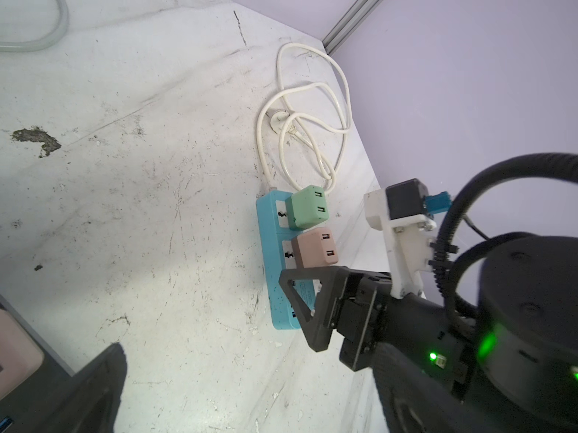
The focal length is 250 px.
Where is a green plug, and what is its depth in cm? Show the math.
Pixel: (307, 209)
Edges: (287, 211), (326, 204)
Span in pixels = sqrt((326 - 287)^2 + (211 - 204)^2) = 40 px
Actual span ≈ 4.8 cm
Distance = focal length * actual span / span in pixels = 250 * 4.8 / 40 = 30.0 cm
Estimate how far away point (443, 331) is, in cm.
16.6
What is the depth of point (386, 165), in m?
0.617
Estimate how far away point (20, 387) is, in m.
0.149
